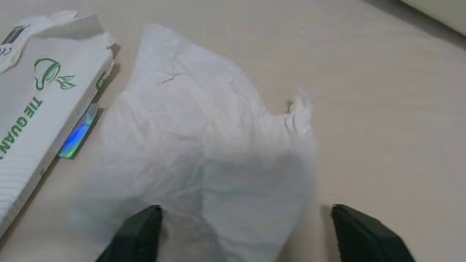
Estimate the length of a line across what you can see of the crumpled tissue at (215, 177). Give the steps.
Physical size ≈ 6.9 cm
Opposite edges: (102, 123), (298, 217)
Apparent size = √((298 − 102)² + (217 − 123)²) = 217 px
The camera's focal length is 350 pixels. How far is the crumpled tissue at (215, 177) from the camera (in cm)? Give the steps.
Distance = focal length × physical size ÷ apparent size = 350 × 6.9 ÷ 217 = 11.1 cm
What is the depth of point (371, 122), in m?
0.133
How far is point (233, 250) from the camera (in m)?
0.099
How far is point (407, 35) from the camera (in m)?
0.157
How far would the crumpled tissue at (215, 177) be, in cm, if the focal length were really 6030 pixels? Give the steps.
Distance = focal length × physical size ÷ apparent size = 6030 × 6.9 ÷ 217 = 191.7 cm
